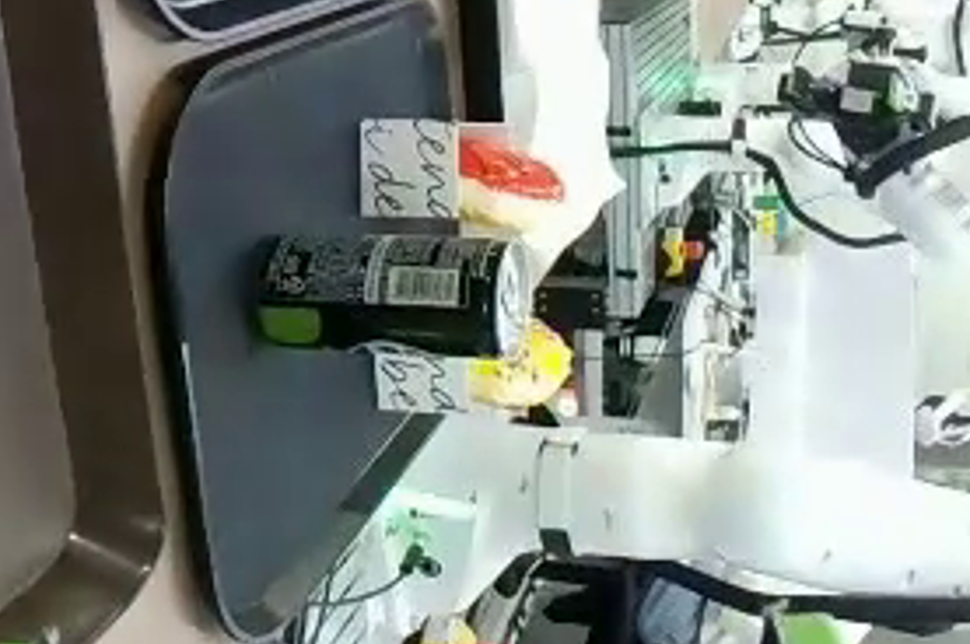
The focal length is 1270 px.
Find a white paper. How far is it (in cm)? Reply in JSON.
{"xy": [407, 155], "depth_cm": 65.7}
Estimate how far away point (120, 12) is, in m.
0.45
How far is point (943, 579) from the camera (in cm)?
93.2
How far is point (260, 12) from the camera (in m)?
0.56
